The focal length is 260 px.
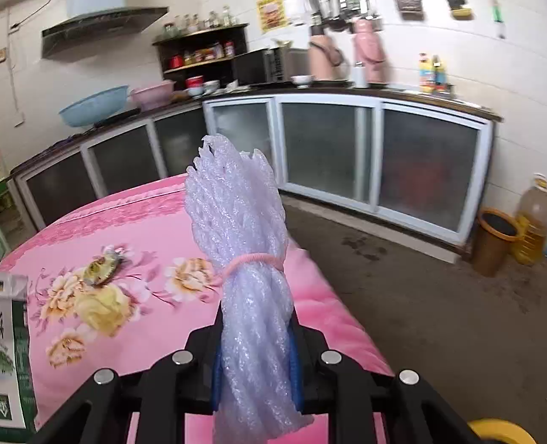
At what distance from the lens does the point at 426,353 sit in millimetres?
719

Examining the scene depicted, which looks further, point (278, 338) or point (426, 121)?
point (426, 121)

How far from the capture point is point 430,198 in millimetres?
1053

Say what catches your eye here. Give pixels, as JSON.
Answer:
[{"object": "orange bin", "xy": [495, 237]}, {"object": "oil bottle", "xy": [533, 220]}]

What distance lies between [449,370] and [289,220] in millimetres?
1168

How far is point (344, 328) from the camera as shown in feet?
0.938

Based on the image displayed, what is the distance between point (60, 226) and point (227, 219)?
78.9 cm

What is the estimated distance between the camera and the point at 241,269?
10.4 cm

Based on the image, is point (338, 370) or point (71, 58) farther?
point (71, 58)

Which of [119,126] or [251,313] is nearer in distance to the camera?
[251,313]

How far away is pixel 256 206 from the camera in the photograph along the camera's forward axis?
0.118 metres

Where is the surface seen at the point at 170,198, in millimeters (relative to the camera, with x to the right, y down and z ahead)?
(-272, -66, 655)

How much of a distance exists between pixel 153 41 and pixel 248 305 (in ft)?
8.382

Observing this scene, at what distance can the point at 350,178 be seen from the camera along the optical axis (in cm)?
128.9

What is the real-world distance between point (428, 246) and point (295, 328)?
1301 millimetres

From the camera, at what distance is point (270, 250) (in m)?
0.115

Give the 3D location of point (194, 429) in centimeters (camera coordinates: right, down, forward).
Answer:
(-7.4, 20.1, 18.4)

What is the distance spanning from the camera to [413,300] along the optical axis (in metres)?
0.931
